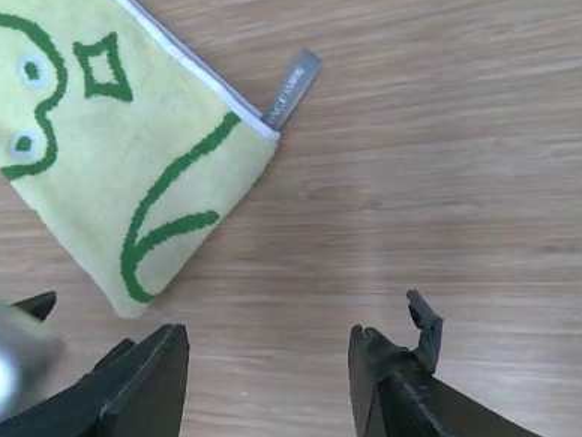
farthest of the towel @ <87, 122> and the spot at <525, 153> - The towel @ <87, 122>.
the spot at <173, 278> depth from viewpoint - 12.8 inches.
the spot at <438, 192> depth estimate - 10.4 inches.
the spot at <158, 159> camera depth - 12.2 inches.
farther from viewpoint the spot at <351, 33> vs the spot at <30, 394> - The spot at <351, 33>.
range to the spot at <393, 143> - 10.7 inches.
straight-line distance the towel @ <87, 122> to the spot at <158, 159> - 2.0 inches.
